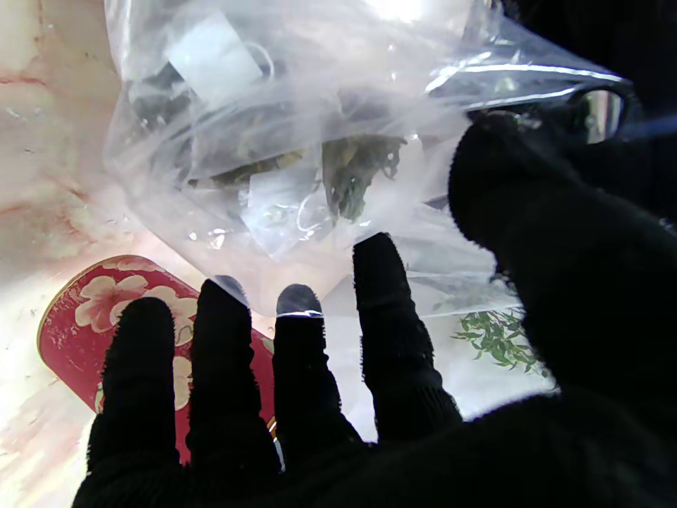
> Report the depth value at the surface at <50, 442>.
about 11.3 in
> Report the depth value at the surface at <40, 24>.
about 6.9 in
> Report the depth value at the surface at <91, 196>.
about 9.2 in
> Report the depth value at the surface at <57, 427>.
about 11.3 in
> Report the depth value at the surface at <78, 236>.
about 9.3 in
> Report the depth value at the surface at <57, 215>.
about 8.6 in
